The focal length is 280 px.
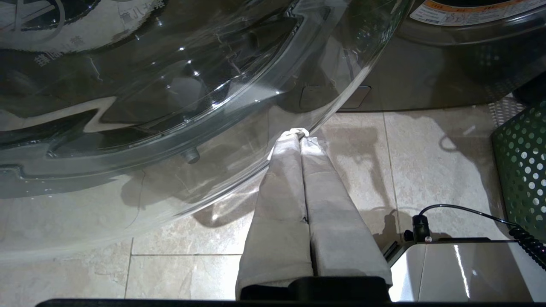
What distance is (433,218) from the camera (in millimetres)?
708

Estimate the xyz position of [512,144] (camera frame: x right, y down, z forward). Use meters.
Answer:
(0.609, -0.031, 0.688)

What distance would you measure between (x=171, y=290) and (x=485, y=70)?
90.4 centimetres

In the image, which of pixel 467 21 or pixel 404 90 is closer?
pixel 467 21

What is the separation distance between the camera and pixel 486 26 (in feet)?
1.69

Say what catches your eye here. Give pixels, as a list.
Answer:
- door [170,85]

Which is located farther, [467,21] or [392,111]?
[392,111]

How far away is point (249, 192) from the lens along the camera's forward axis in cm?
73.7

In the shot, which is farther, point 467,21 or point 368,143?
point 368,143

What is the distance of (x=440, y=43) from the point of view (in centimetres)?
52.3

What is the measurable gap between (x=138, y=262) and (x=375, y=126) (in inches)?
28.83

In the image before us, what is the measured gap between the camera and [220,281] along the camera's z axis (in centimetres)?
66.8

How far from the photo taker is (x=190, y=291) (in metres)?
0.66

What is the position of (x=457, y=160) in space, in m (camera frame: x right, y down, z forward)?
(0.513, 0.013, 0.758)

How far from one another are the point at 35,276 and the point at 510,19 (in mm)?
1188

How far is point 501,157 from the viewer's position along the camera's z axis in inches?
28.41

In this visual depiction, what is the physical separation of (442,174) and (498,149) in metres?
0.16

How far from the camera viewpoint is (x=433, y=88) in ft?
2.24
